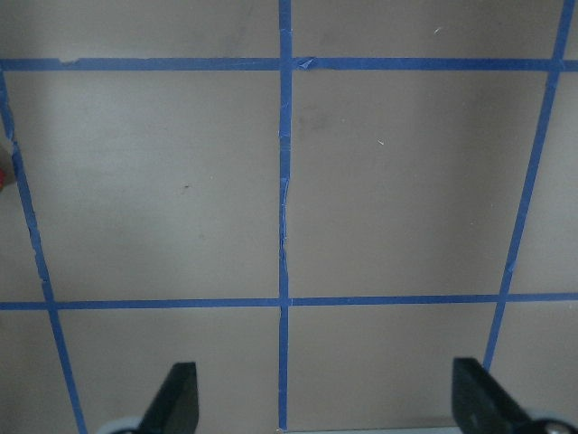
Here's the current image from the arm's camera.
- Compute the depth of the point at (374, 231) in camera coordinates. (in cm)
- In camera coordinates, the point at (374, 231) has a depth of 41.5cm.
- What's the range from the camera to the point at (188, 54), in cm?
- Relative to the camera, the point at (188, 54) sits at a depth of 34.9cm.
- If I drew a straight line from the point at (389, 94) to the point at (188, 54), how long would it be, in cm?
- Straight-line distance, the point at (389, 94) to the point at (188, 54): 17.5cm.
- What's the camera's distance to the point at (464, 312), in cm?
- The camera is separated from the point at (464, 312) by 45.5cm.
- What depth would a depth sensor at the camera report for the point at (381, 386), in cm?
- Seen from the camera, the point at (381, 386) lies at a depth of 48.9cm.
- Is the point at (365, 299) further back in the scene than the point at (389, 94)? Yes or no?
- yes
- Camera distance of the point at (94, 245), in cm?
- The distance between the camera and the point at (94, 245) comes out to 41.0cm.
